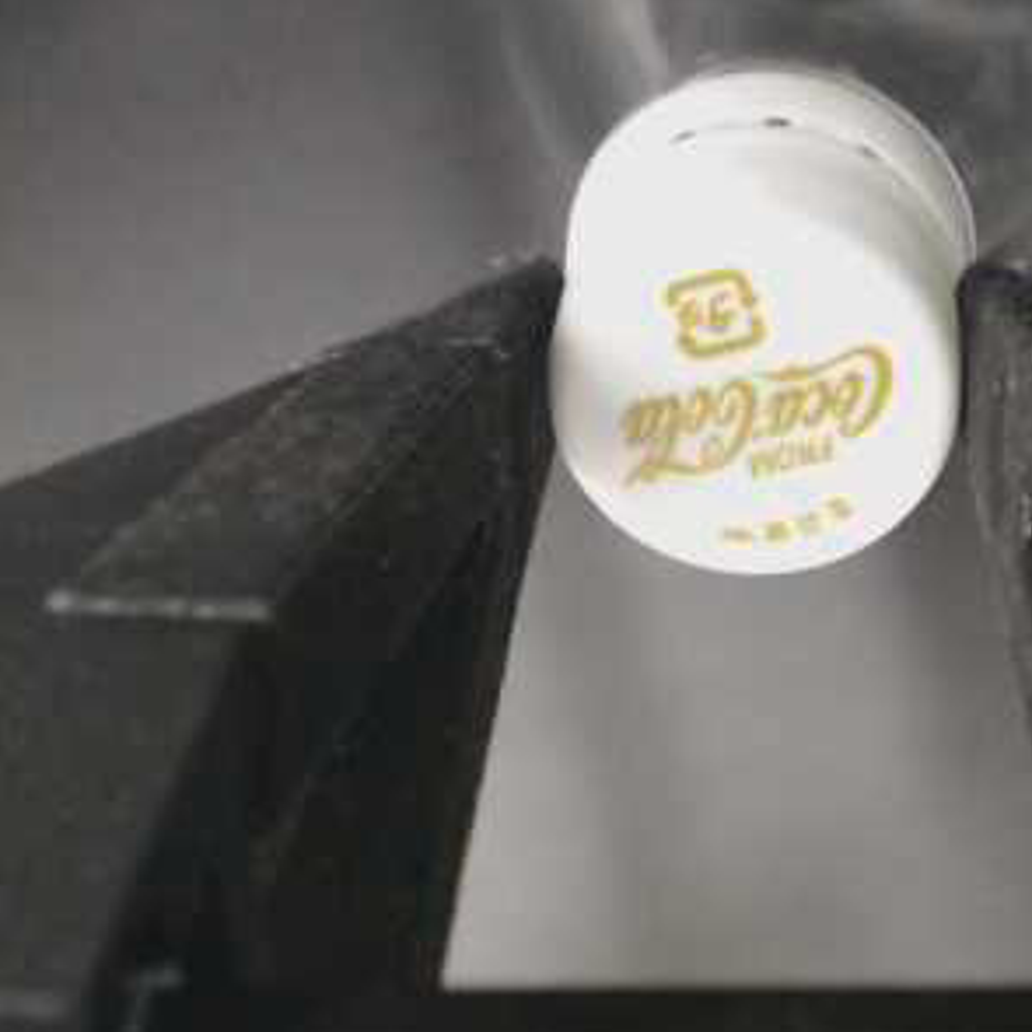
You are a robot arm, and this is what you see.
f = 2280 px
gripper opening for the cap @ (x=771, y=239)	1.0 inches.
